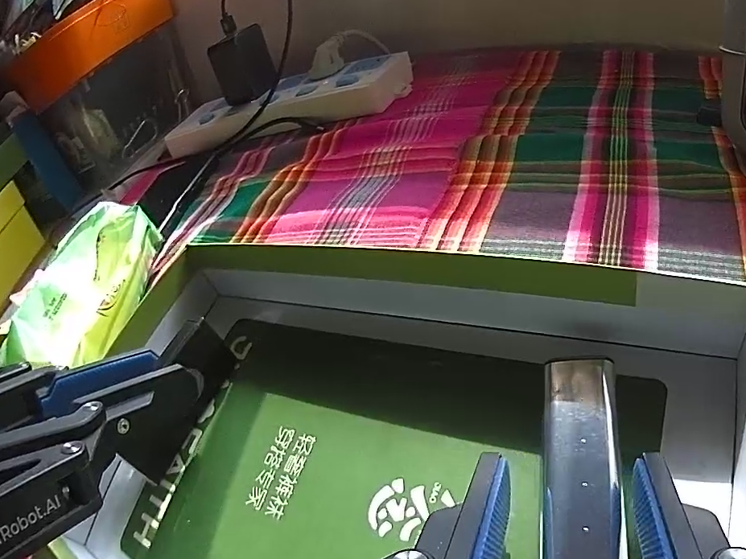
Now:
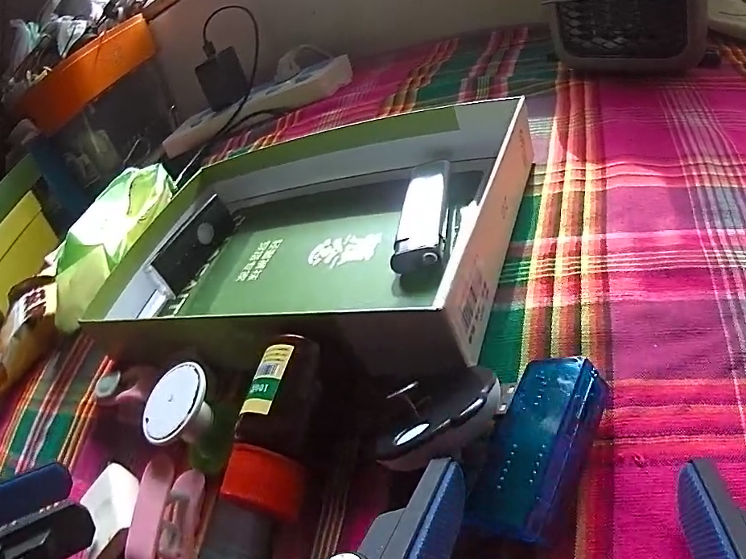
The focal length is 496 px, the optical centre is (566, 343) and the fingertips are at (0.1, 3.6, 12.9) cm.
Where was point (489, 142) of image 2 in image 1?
[685, 335]
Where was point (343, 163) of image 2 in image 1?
[420, 299]
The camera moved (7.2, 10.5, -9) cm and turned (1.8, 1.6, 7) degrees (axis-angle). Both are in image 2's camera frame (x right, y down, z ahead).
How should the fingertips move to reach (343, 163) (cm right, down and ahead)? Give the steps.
Match in image 1: (420, 299)
Lens distortion: too large to triangulate
Depth ≈ 25.9 cm
Right of the camera ≈ -13.2 cm
Down from the camera ≈ -10.7 cm
Offset = (right, down, depth) − fingertips = (-13.2, -10.7, 25.9) − (0.1, 3.6, 12.9) = (-13.3, -14.3, 13.0) cm
Is that point where the fingertips would close? no
